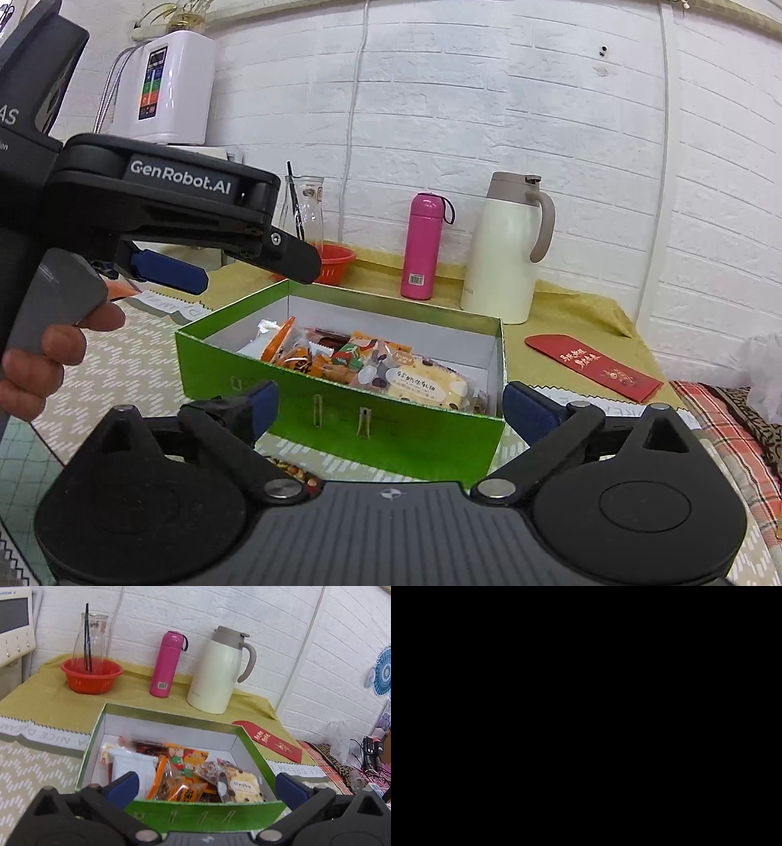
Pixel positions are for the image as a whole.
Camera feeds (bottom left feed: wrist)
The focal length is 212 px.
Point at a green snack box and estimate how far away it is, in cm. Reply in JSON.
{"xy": [203, 812], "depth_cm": 22.9}
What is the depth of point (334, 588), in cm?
61.5
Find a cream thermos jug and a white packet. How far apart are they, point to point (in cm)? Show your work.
Cream thermos jug: at (220, 669), depth: about 58.8 cm
White packet: at (134, 764), depth: about 28.1 cm
Gap across the image: about 24.9 cm
Depth gap = 58.8 - 28.1 = 30.7 cm
Distance = sqrt(gap across the image^2 + depth gap^2) = sqrt(24.9^2 + 30.7^2) = 39.5 cm
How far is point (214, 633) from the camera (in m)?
0.641
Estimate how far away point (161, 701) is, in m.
0.607
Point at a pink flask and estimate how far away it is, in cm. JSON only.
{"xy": [165, 663], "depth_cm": 58.4}
